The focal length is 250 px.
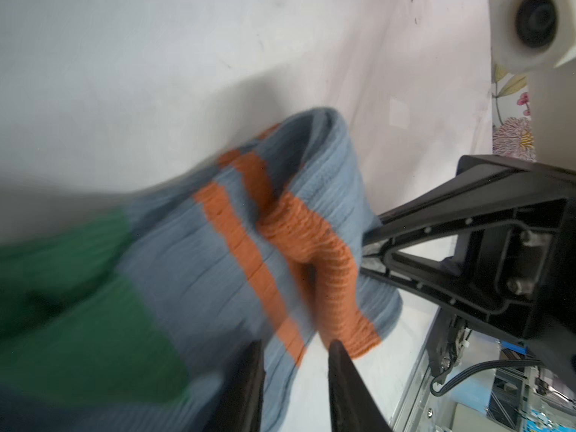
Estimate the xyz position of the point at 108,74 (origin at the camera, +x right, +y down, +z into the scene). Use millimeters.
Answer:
(-45, -33, 65)

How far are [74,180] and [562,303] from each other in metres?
0.172

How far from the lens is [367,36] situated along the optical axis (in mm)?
141

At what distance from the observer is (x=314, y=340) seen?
139 mm

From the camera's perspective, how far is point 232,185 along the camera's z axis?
8.5 centimetres

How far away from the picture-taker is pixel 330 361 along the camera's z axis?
3.58 inches

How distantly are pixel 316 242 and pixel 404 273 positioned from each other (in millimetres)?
52

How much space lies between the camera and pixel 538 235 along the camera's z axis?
0.311 feet

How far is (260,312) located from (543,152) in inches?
5.98

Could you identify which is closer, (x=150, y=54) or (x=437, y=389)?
(x=150, y=54)

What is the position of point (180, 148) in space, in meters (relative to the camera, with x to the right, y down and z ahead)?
(-0.033, -0.019, 0.079)

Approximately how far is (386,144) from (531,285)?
0.344ft

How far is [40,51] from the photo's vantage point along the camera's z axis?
0.057 m

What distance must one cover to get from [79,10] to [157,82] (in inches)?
0.77

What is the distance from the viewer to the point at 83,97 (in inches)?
2.45

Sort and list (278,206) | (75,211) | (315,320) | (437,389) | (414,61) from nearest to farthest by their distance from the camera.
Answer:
(75,211) → (278,206) → (315,320) → (414,61) → (437,389)

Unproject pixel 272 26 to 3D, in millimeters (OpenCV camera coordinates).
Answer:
(-6, -67, 95)

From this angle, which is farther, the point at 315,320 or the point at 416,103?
the point at 416,103

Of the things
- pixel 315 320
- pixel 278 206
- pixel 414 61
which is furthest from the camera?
pixel 414 61

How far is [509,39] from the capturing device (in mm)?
98

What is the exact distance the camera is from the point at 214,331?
0.086 m

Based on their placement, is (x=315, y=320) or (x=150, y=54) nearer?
(x=150, y=54)
